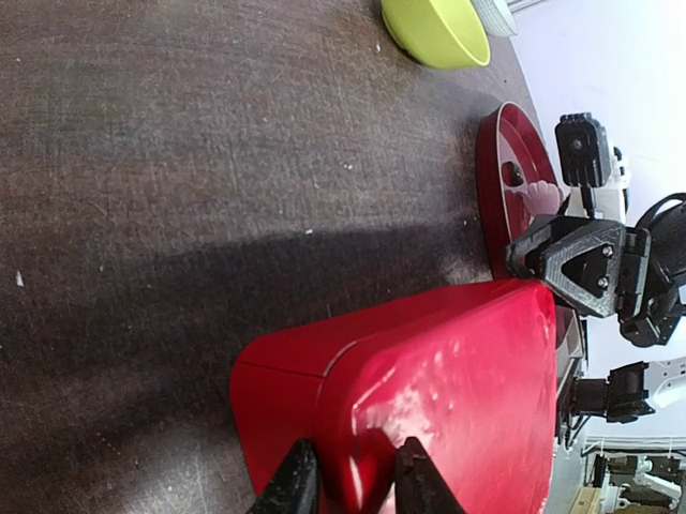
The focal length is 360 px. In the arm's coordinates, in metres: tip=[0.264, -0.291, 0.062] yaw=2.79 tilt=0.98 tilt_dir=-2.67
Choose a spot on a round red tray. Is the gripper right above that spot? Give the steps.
Round red tray: at (508, 139)
Where the gripper would land: (356, 454)
Error right in the image ≈ 0.311 m
Error up in the image ≈ 0.277 m
Image right, in the arm's axes = (cos(yaw), sin(yaw)) = (cos(2.79), sin(2.79)) = (-0.939, 0.344)
Image up, in the arm's axes = (-sin(yaw), cos(yaw)) = (-0.344, -0.939)
Move = error right × image right + error up × image up = 0.311 × (-0.939, 0.344) + 0.277 × (-0.344, -0.939) = (-0.387, -0.153) m
Target = tip + move = (0.264, -0.291) + (-0.387, -0.153) = (-0.123, -0.444) m
Length of the move = √((-0.387)² + (-0.153)²) = 0.416 m
Lined up (within 0.02 m)? 0.416 ≥ 0.02, so no
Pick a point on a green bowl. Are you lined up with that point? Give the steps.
Green bowl: at (442, 32)
Where the gripper would land: (356, 454)
Error right in the image ≈ 0.084 m
Error up in the image ≈ 0.233 m
Image right, in the arm's axes = (cos(yaw), sin(yaw)) = (cos(2.79), sin(2.79)) = (-0.939, 0.344)
Image up, in the arm's axes = (-sin(yaw), cos(yaw)) = (-0.344, -0.939)
Move = error right × image right + error up × image up = 0.084 × (-0.939, 0.344) + 0.233 × (-0.344, -0.939) = (-0.159, -0.190) m
Target = tip + move = (0.264, -0.291) + (-0.159, -0.190) = (0.105, -0.481) m
Length of the move = √((-0.159)² + (-0.190)²) = 0.248 m
Lined up (within 0.02 m)? 0.248 ≥ 0.02, so no
